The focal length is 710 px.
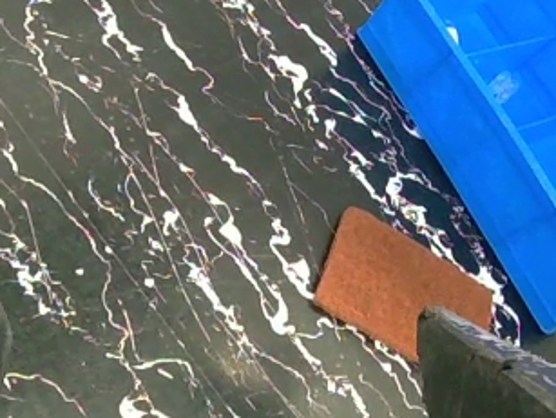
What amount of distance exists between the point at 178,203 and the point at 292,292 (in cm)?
10.9

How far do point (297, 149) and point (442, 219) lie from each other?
0.148m

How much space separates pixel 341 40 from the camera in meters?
0.699

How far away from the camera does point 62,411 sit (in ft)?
1.371

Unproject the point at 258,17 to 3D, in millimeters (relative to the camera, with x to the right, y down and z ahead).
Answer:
(-20, -178, 662)

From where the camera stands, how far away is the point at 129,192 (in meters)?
0.512

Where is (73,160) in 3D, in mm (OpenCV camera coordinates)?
(-149, -36, 504)

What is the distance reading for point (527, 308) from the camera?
63.9 centimetres

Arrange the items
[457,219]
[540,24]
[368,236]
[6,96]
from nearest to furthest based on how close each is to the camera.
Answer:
[6,96] → [368,236] → [457,219] → [540,24]

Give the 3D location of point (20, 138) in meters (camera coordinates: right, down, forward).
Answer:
(-0.184, -0.051, 0.492)

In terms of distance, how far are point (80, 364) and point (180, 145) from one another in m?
0.194

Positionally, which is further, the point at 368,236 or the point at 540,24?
the point at 540,24

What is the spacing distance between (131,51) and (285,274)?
222 millimetres

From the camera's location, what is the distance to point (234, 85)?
1.994ft

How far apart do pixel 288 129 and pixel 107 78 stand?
159mm

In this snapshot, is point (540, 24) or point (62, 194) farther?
point (540, 24)

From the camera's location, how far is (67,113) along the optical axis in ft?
1.708

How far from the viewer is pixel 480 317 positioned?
598 mm

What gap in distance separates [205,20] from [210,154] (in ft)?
0.465

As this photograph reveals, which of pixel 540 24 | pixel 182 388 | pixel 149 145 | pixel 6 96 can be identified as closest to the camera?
pixel 182 388

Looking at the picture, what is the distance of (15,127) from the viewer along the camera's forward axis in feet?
1.624

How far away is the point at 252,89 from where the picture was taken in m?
0.617

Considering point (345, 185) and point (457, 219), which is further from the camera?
point (457, 219)
